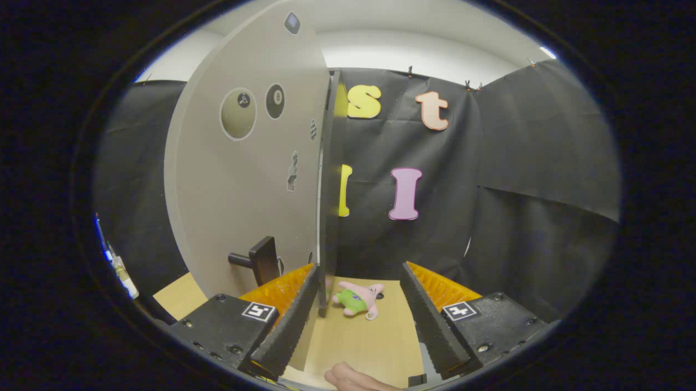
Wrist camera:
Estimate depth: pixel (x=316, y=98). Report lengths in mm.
It's about 314 millimeters away.

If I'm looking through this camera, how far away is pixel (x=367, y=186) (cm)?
It's roughly 92.5 centimeters from the lens.

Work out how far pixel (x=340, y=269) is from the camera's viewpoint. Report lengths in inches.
The depth is 40.2 inches.

